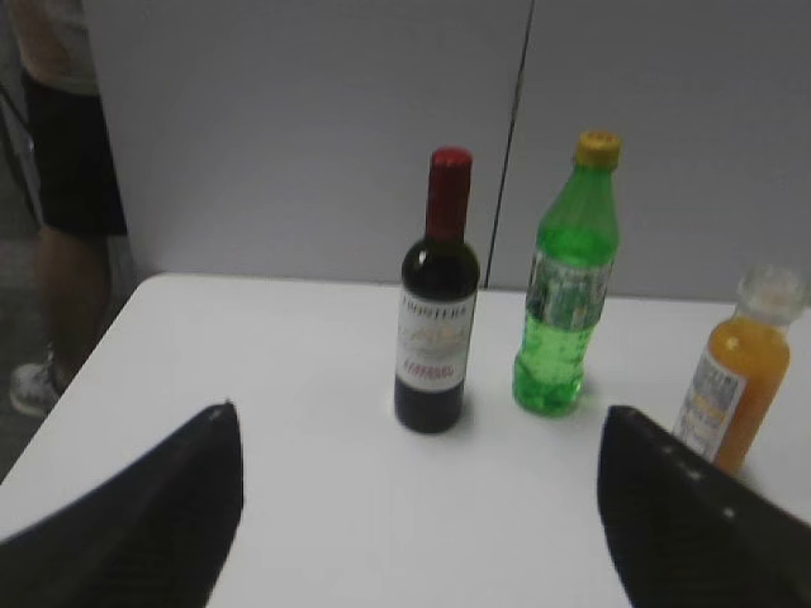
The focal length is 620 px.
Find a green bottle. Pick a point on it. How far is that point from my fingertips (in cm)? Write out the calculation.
Where the fingertips would meet: pixel (420, 455), depth: about 12.0 cm
Green bottle: pixel (578, 233), depth: about 46.9 cm
Forward = object depth - fingertip depth = 46.9 - 12.0 = 34.9 cm
Right of the fingertips: about 12.5 cm
Down from the fingertips: about -7.3 cm
Total distance = sqrt(forward^2 + right^2 + down^2) = sqrt(34.9^2 + 12.5^2 + (-7.3)^2) = 37.8 cm
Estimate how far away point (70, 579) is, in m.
0.065
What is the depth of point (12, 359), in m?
1.729
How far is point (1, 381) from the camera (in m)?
1.661
